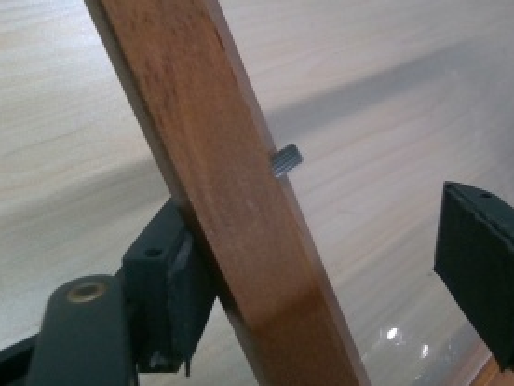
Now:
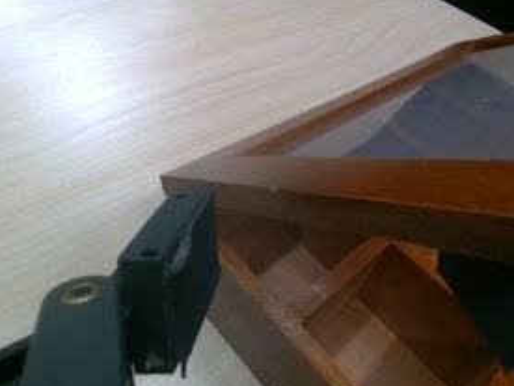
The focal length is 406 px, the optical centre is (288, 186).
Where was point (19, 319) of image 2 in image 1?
out of view
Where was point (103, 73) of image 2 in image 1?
hidden
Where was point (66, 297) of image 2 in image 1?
on the gripper
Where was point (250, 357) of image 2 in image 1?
out of view
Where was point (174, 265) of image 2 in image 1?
on the gripper
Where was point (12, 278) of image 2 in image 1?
out of view
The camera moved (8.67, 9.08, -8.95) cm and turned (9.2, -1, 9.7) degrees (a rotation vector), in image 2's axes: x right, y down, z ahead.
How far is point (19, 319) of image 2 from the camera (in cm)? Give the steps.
Same point in image 1: out of view, so can't triangulate
Depth: about 16.6 cm
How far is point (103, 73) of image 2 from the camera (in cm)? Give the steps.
Same point in image 1: hidden, so can't triangulate
Depth: about 28.8 cm
